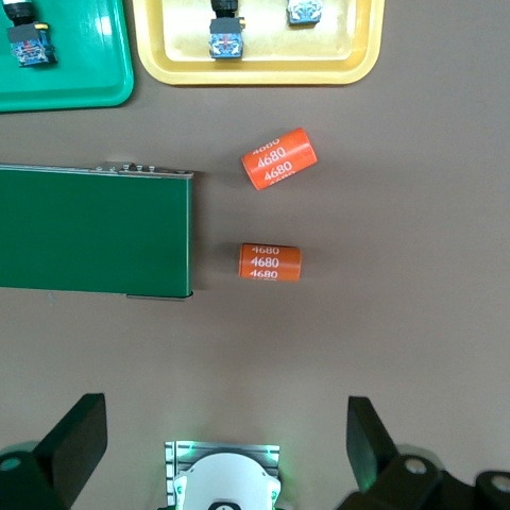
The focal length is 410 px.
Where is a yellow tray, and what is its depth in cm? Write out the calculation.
Location: (334, 52)
Opposite edges: (137, 42), (379, 42)
Apparent size = 379 − 137 = 242 px
Real size ≈ 26.5 cm
Distance from the camera = focal length × real size ÷ apparent size = 410 × 26.5 ÷ 242 = 44.9 cm
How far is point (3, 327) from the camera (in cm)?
61.8
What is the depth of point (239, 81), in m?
0.466
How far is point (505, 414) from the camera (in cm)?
67.4
